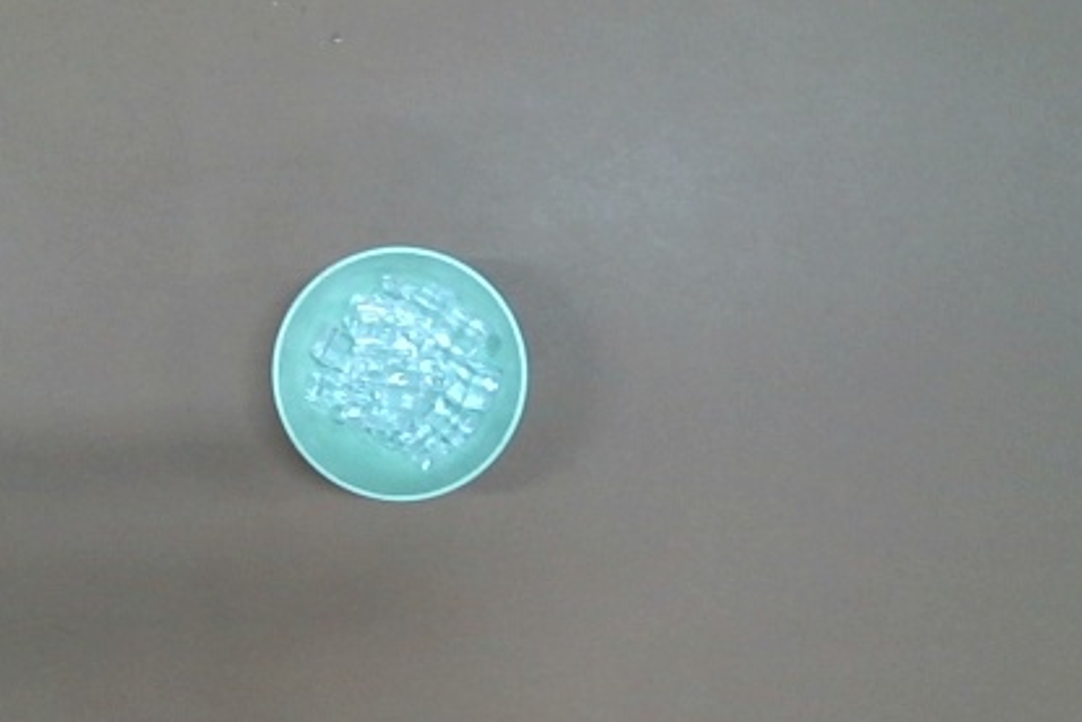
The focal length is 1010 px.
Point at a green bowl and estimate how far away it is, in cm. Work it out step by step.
Location: (342, 452)
Edge pixels: (272, 374), (525, 374)
Apparent size = 525 - 272 = 253 px
Real size ~ 13.7 cm
Distance from the camera = focal length * real size / apparent size = 1010 * 13.7 / 253 = 54.7 cm
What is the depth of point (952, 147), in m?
0.555
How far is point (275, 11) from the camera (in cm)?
55.7
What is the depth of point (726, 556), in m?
0.595
